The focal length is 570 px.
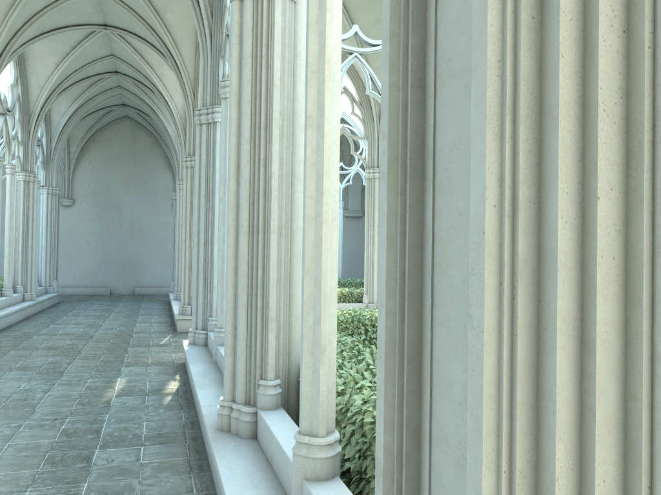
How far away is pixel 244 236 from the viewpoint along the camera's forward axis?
4511mm

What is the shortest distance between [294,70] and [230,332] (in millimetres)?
2186

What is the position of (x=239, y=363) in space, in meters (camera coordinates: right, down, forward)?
(-0.71, 0.92, 4.50)

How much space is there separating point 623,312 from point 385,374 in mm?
571

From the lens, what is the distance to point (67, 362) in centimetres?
916

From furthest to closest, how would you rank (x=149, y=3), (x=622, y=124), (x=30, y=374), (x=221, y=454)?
(x=149, y=3) > (x=30, y=374) > (x=221, y=454) > (x=622, y=124)

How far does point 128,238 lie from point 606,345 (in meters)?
25.9

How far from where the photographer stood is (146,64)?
16364 mm

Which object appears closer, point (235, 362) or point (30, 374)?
point (235, 362)

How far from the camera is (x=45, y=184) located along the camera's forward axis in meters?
19.7

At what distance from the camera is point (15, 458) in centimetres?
485

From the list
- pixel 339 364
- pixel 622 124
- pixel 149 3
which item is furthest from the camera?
pixel 149 3

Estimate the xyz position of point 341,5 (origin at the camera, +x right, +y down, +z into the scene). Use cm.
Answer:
(6, -133, 314)

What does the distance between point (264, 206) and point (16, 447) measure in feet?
10.5

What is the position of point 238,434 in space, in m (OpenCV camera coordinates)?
(-0.71, 1.45, 4.44)

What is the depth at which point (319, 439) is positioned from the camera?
9.80 ft

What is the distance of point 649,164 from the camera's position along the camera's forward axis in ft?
2.69

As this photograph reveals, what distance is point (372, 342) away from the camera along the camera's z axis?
8717mm

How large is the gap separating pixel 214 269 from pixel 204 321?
845 millimetres

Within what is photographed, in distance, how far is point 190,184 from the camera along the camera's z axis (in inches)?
526

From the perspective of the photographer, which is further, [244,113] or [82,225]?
[82,225]

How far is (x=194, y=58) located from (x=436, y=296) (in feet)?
42.9
